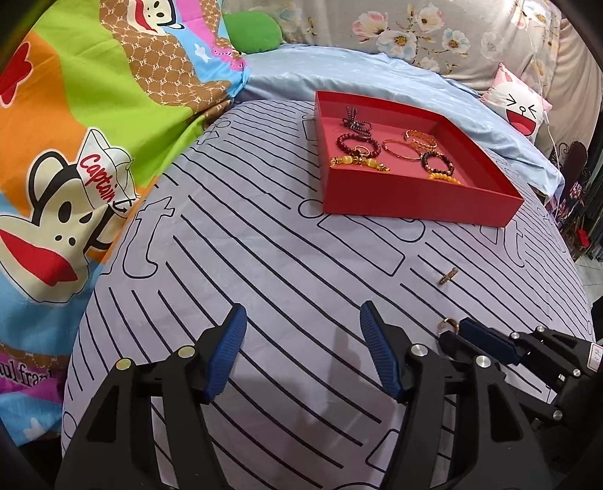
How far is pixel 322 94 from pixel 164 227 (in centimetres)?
30.3

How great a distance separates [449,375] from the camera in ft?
0.202

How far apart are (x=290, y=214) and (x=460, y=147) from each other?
307mm

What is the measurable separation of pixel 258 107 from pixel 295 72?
183mm

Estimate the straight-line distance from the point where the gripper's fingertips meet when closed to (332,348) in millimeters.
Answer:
37

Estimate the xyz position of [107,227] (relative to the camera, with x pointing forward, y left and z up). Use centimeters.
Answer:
(21.4, 24.3, 2.1)

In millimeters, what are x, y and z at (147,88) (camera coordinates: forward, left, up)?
(254, 257, 260)

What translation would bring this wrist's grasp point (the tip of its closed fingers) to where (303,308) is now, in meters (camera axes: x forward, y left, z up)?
(0.021, -0.002, -0.008)

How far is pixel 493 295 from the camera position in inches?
6.23

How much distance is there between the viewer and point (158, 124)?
0.828 feet

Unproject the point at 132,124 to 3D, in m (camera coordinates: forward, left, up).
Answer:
(0.222, 0.231, 0.165)

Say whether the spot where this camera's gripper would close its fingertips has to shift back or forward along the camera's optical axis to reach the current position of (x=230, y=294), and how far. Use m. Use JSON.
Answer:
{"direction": "forward", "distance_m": 0.023}

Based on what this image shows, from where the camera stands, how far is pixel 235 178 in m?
0.231

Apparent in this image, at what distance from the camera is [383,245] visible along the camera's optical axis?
0.186m

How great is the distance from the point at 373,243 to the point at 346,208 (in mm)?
38

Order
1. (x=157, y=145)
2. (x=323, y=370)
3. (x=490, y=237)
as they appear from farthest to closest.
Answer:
(x=157, y=145), (x=490, y=237), (x=323, y=370)

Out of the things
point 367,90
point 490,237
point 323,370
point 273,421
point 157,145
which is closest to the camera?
point 273,421

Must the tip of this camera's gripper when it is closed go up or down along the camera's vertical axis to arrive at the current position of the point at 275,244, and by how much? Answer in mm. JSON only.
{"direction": "up", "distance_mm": 35}

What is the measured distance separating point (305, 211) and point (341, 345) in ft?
0.390

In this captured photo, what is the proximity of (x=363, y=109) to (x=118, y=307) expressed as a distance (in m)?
0.416

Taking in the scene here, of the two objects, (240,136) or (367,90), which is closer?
(240,136)

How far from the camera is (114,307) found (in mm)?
133

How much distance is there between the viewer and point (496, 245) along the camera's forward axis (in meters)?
0.195

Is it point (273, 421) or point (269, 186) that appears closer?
point (273, 421)

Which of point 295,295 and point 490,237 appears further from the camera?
point 490,237

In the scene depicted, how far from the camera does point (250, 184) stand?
8.88 inches

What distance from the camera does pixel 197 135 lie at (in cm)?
32.2
